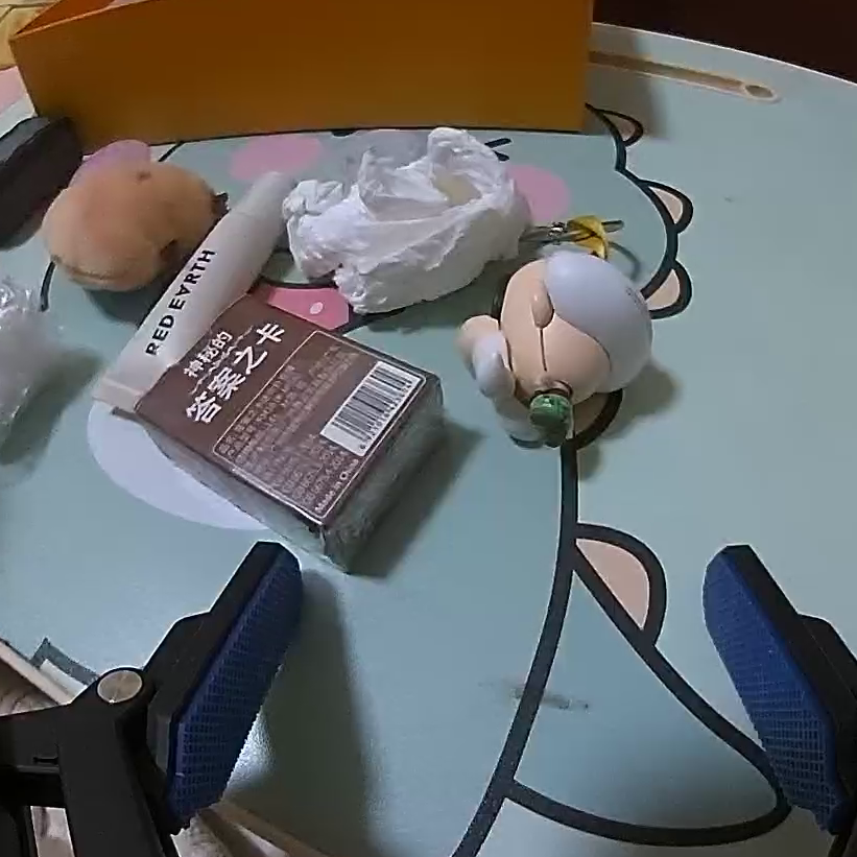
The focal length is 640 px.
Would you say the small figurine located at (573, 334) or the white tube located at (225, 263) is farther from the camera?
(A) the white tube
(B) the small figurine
A
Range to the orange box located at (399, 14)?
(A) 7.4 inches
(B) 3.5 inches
A
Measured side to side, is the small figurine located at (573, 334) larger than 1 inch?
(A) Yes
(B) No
A
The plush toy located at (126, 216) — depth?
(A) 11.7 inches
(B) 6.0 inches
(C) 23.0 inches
B
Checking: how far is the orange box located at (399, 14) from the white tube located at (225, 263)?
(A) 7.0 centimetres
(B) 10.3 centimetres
B
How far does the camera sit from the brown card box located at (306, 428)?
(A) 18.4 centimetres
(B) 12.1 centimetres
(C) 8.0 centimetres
B
